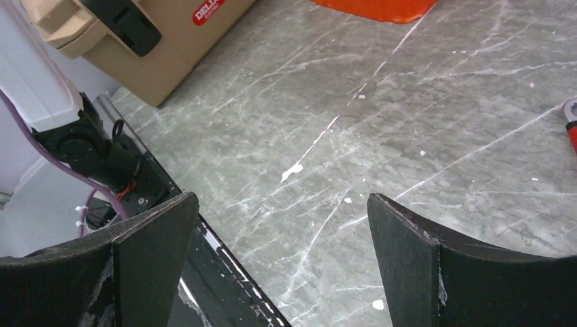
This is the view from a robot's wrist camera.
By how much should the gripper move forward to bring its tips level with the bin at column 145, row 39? Something like 35.3 cm.
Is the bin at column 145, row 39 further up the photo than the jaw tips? Yes.
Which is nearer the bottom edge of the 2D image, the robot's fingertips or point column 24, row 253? Point column 24, row 253 is closer to the bottom edge than the robot's fingertips.
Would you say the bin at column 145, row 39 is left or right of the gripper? Left, that's it.
